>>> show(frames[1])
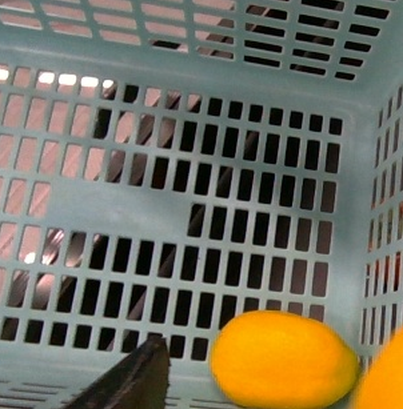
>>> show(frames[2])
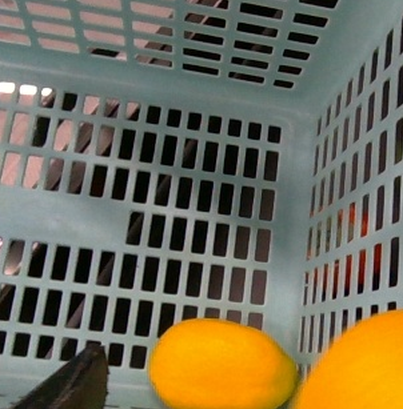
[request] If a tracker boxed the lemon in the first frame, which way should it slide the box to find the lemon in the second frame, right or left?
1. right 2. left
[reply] 2. left
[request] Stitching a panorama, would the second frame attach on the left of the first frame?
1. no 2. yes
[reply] 1. no
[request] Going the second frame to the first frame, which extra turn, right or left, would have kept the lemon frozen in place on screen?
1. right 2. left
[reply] 1. right
